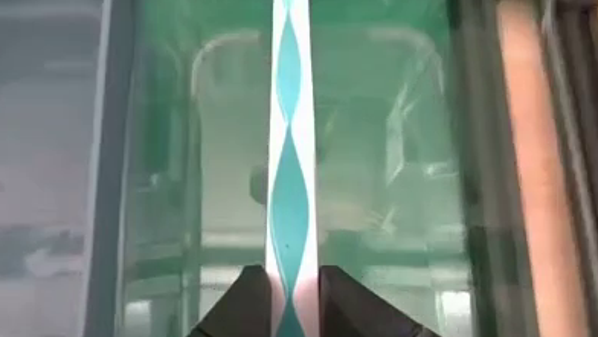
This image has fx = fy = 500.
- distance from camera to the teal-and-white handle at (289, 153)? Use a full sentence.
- The distance between the camera and the teal-and-white handle at (289, 153) comes out to 11.6 centimeters.
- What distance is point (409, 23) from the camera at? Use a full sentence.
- The depth at point (409, 23) is 29.1 centimeters.
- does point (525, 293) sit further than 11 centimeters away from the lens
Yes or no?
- Yes
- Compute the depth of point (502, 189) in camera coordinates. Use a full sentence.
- The image puts point (502, 189) at a depth of 26.0 centimeters.
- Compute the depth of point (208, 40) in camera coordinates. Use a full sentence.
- In this image, the depth of point (208, 40) is roughly 28.5 centimeters.
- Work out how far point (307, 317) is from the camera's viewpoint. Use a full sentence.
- Along the camera's viewing axis, point (307, 317) is 9.7 centimeters out.
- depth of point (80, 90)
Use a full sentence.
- The image puts point (80, 90) at a depth of 27.2 centimeters.
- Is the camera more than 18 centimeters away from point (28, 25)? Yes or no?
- Yes
